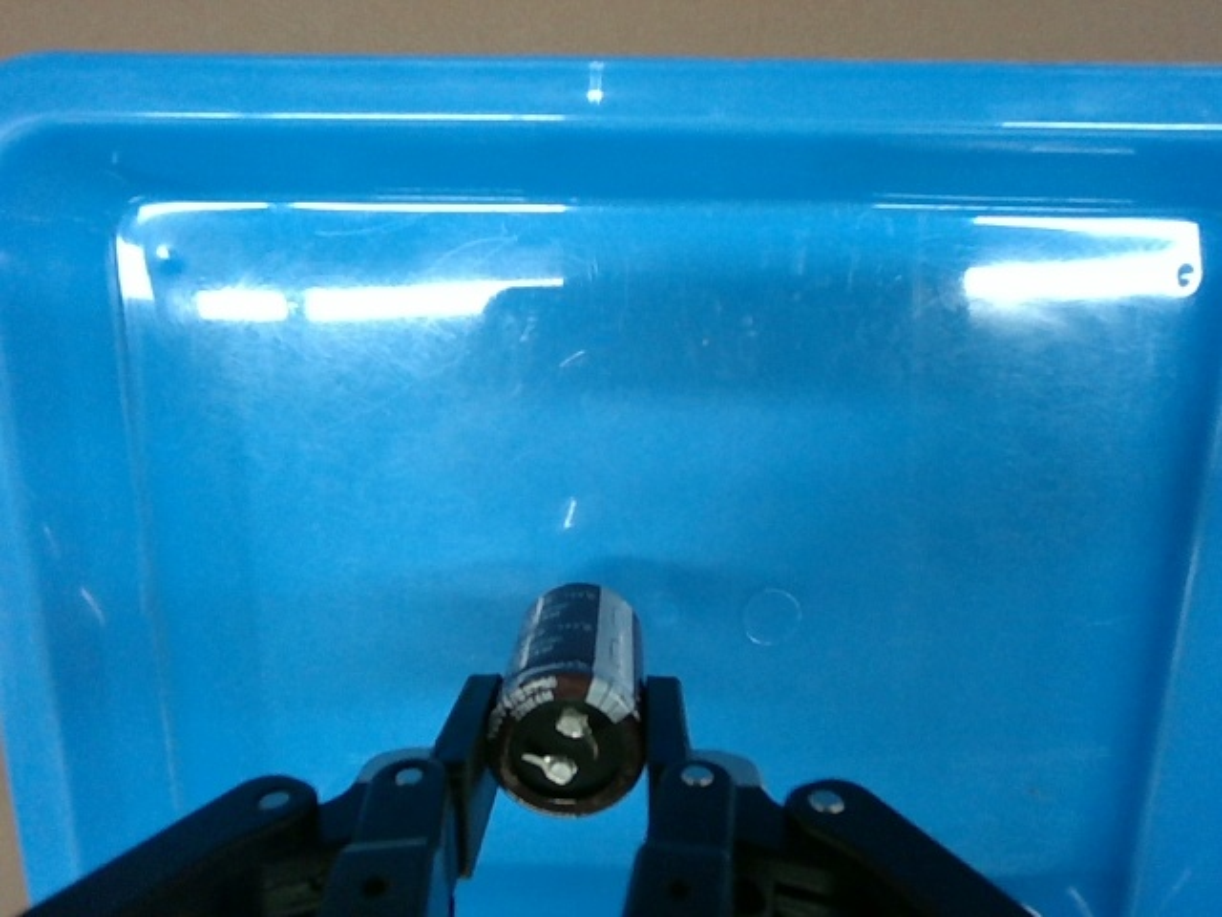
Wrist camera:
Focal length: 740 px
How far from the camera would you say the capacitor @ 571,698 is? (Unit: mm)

roughly 127 millimetres

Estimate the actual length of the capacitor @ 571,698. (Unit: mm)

roughly 48 millimetres

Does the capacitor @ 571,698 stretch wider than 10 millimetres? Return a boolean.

true

